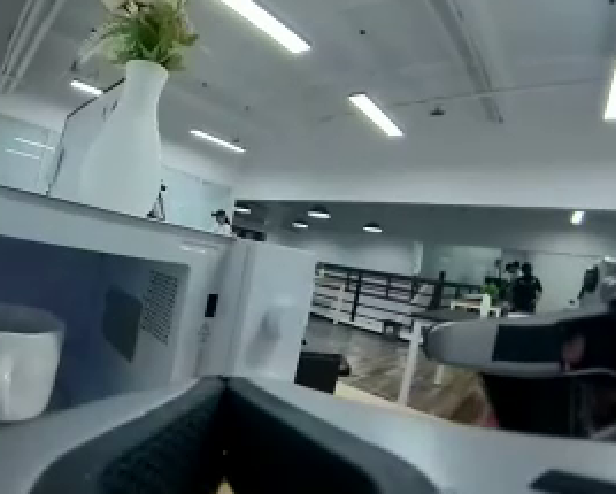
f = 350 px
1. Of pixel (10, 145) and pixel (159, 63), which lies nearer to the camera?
Pixel (159, 63)
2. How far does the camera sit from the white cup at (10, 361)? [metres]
Approximately 0.21 metres
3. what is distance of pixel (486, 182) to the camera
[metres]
Approximately 5.24 metres
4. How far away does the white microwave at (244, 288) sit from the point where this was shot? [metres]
Approximately 0.32 metres
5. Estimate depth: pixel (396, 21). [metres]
Approximately 3.43 metres
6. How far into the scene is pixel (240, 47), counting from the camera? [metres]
Approximately 4.10 metres
